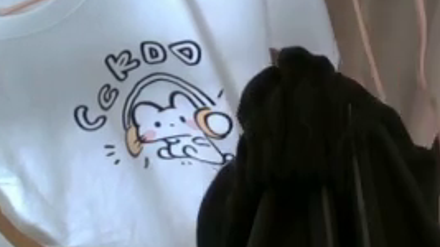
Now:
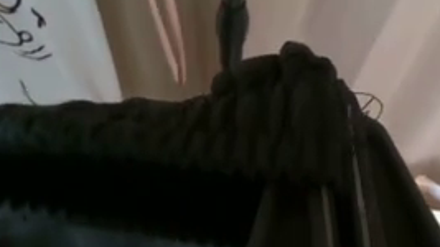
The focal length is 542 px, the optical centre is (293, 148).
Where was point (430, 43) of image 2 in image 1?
out of view
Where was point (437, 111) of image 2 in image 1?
out of view
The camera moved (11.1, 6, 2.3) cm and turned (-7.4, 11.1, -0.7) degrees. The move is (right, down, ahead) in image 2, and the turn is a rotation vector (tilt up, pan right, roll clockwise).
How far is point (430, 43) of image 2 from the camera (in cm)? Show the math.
In image 1: out of view, so can't triangulate
Estimated depth ≈ 90.5 cm
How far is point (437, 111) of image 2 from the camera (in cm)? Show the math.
In image 1: out of view, so can't triangulate
Estimated depth ≈ 102.1 cm
